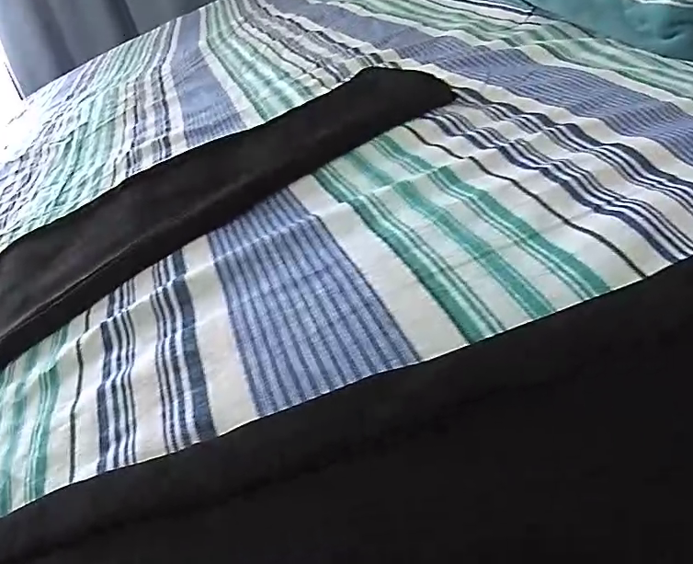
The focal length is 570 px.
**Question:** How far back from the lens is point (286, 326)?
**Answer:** Close to 20.9 centimetres.

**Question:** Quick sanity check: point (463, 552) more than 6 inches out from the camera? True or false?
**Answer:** False.

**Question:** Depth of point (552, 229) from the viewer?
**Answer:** Somewhere near 20.9 centimetres.

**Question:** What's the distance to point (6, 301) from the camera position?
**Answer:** Roughly 33.7 centimetres.

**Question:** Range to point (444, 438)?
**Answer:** Point (444, 438) sits about 13.4 centimetres away.

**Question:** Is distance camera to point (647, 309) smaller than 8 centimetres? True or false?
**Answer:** False.

